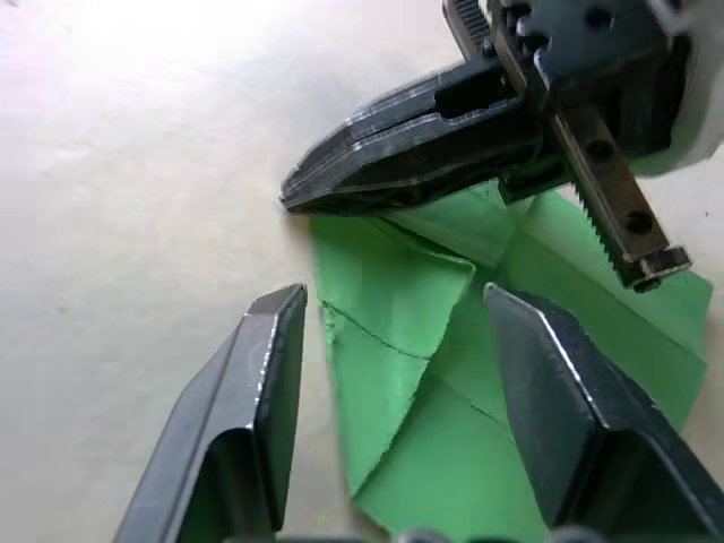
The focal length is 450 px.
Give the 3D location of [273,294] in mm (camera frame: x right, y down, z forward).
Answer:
(-17, 5, 87)

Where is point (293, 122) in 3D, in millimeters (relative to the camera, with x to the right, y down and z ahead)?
(-25, -52, 158)

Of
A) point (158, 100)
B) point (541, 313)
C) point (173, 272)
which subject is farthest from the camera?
point (158, 100)

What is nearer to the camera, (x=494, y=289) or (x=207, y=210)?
(x=494, y=289)

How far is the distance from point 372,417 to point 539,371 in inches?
1.88

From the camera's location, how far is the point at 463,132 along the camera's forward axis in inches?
4.44

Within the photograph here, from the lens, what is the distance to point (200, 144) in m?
0.141

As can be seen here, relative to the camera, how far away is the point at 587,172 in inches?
4.14

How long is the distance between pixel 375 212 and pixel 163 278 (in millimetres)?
62

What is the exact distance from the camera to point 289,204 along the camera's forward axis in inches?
5.34

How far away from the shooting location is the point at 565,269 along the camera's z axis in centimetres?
15.0

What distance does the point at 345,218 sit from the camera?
0.144 m

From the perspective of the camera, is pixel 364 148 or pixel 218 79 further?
pixel 218 79

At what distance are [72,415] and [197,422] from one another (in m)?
0.052

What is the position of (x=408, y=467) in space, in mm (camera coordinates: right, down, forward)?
(11, 47, 107)

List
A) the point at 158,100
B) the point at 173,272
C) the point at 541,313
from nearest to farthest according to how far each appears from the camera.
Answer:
1. the point at 541,313
2. the point at 173,272
3. the point at 158,100

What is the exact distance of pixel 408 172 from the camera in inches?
4.62

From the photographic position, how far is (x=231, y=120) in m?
0.150

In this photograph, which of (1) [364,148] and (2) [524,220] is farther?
(2) [524,220]

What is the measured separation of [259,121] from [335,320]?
7.7 centimetres

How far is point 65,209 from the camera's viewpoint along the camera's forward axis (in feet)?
0.382

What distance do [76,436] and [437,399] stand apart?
0.082 metres
